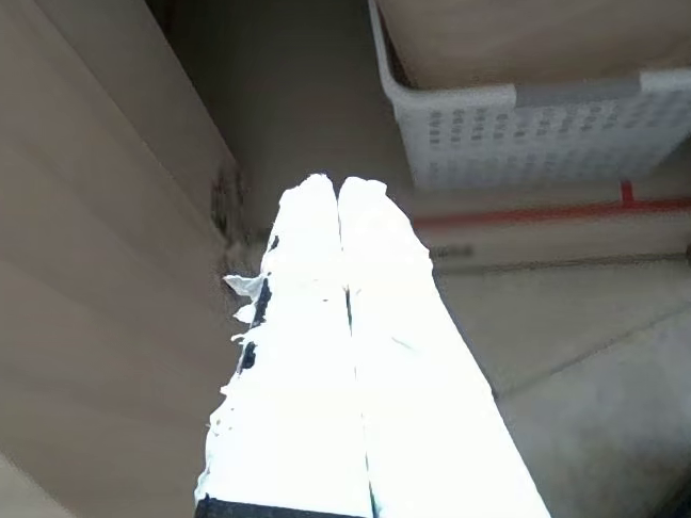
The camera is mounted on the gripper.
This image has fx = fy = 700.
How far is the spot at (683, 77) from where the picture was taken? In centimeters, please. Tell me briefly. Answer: The camera sees the spot at (683, 77) at a depth of 47.7 centimeters.
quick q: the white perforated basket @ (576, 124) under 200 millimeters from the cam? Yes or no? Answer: no
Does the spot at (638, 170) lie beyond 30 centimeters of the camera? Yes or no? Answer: yes
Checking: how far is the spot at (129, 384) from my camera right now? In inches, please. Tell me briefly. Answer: The depth of the spot at (129, 384) is 15.3 inches.
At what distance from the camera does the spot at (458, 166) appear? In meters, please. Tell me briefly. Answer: Measured from the camera, the spot at (458, 166) is 0.609 meters away.
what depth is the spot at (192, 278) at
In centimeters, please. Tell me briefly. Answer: The spot at (192, 278) has a depth from the camera of 49.7 centimeters.
